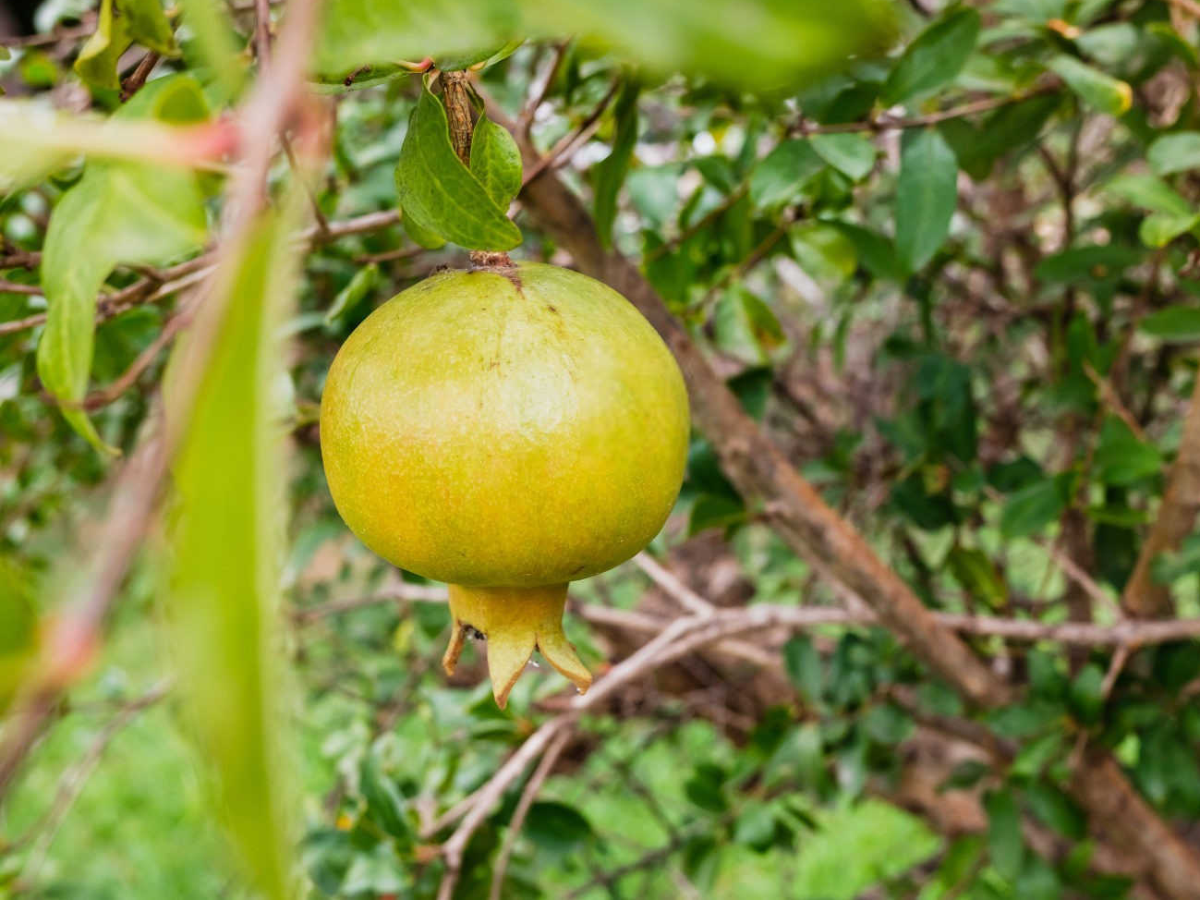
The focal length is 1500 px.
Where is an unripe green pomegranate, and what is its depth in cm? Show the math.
Location: (506, 443)
Opposite edges: (488, 261), (506, 700)
Apparent size = sqrt((506 - 488)^2 + (700 - 261)^2) = 439 px
Actual size: about 10.2 cm
Distance = focal length * actual size / apparent size = 1500 * 10.2 / 439 = 34.9 cm
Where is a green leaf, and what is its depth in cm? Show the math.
Location: (113, 241)
Opposite edges: (48, 389), (187, 76)
Apparent size = sqrt((187 - 48)^2 + (389 - 76)^2) = 342 px
Actual size: about 6.3 cm
Distance = focal length * actual size / apparent size = 1500 * 6.3 / 342 = 27.6 cm
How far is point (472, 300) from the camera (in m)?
0.358
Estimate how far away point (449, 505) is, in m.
0.340
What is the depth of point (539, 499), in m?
0.340
